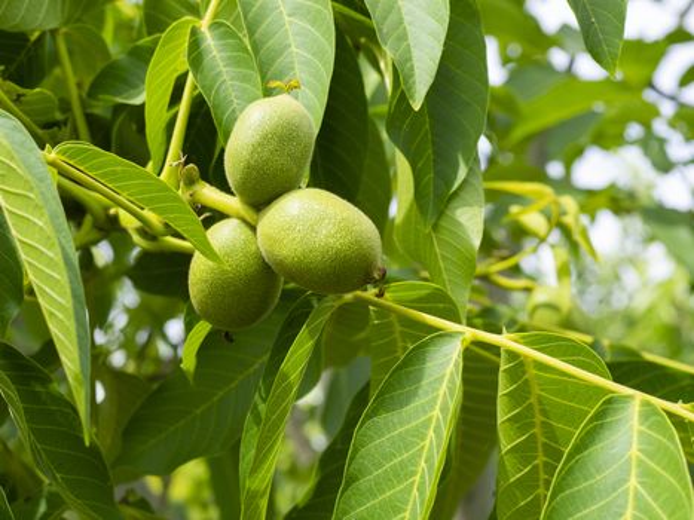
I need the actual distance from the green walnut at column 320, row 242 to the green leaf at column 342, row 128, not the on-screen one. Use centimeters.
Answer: About 12 cm.
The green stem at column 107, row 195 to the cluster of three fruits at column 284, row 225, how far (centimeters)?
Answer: approx 6 cm
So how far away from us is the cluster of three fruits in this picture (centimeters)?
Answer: That's 54 cm.
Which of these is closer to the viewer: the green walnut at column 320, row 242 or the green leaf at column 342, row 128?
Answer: The closer one is the green walnut.
